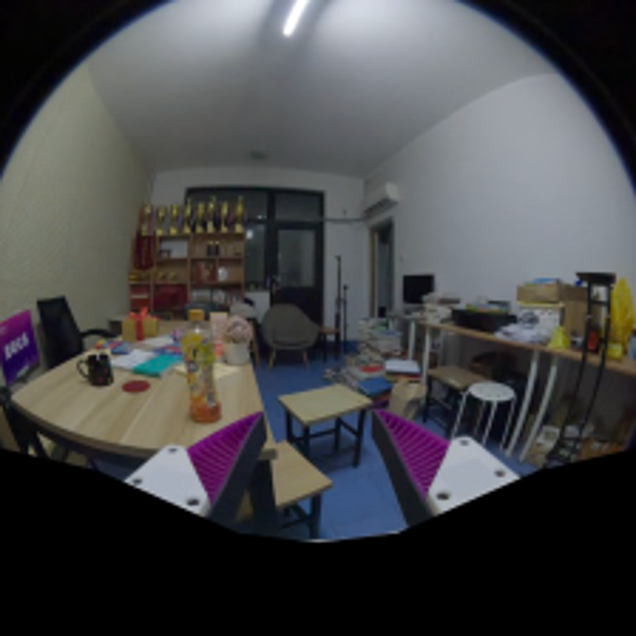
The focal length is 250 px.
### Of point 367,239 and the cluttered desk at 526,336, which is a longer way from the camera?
point 367,239

